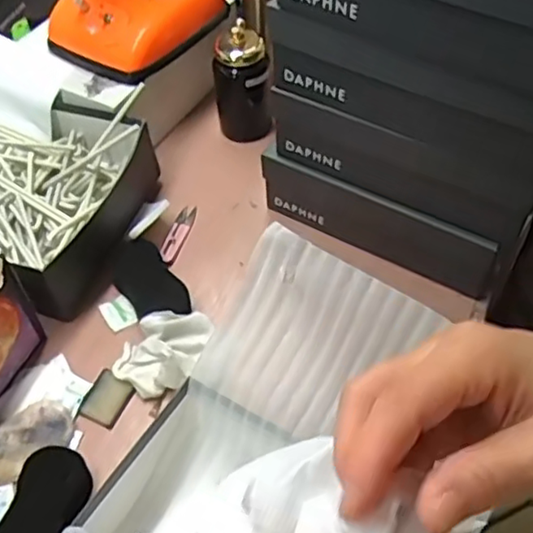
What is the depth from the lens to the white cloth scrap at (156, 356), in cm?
72.2
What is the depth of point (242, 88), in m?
0.85
